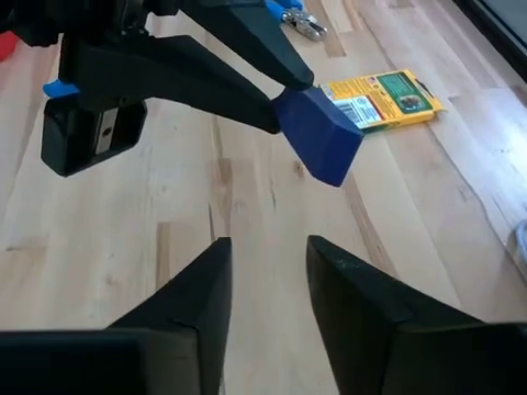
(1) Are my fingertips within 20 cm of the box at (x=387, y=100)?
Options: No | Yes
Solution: No
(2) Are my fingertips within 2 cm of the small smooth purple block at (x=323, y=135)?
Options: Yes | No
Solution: No
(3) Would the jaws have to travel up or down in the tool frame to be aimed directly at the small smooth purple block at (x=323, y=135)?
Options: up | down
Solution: up
